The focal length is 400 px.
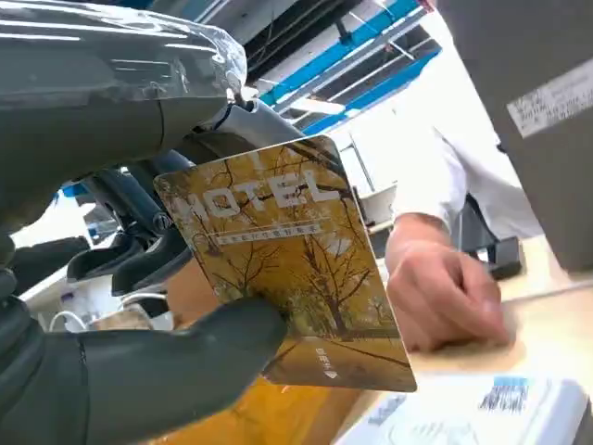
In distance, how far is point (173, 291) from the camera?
1.357 feet

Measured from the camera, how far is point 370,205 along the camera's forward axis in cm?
317.2

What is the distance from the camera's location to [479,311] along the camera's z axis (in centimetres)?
29.9

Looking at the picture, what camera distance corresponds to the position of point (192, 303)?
1.356ft
